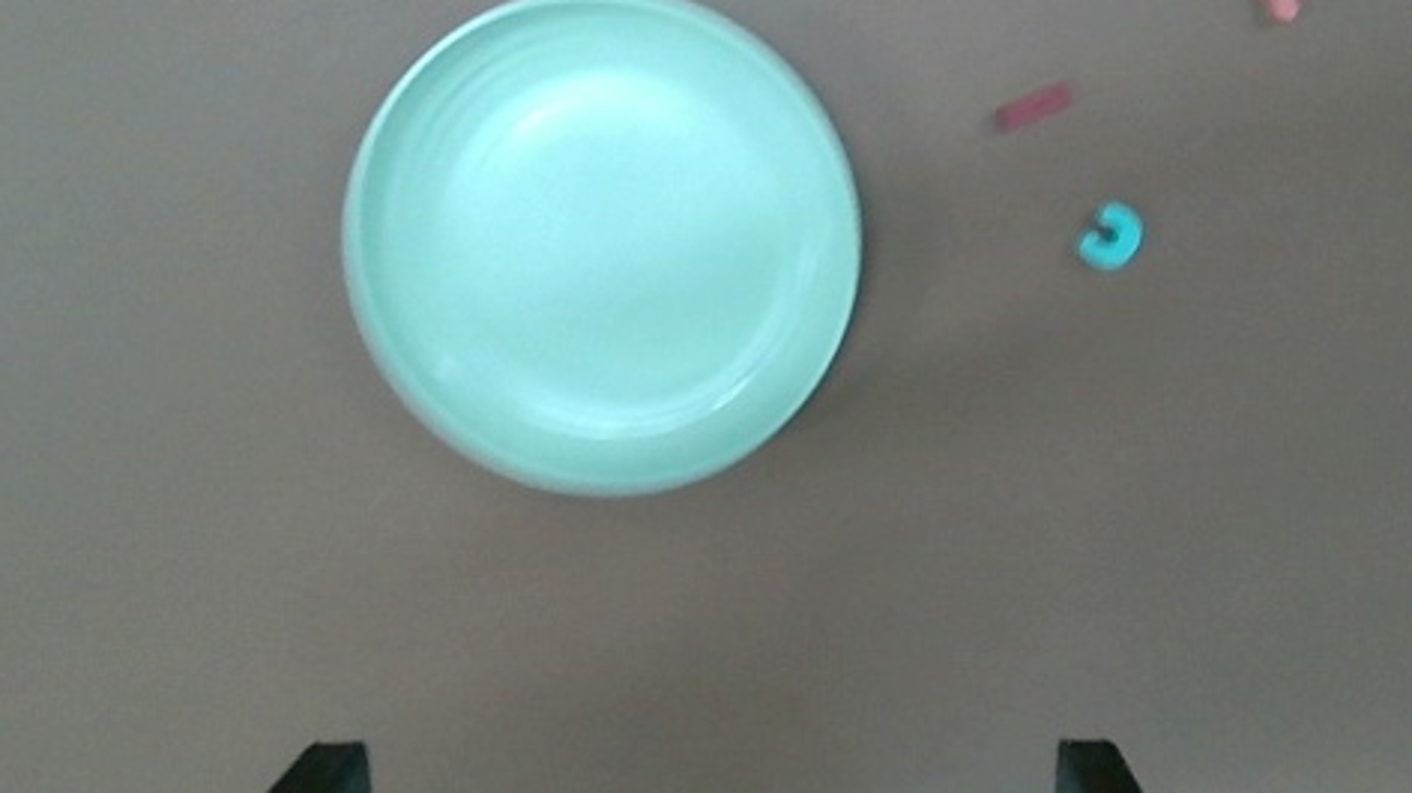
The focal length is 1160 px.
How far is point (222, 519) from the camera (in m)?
0.501
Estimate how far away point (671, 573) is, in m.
0.513
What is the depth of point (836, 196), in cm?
44.9
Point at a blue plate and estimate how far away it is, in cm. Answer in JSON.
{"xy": [605, 210], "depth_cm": 46.6}
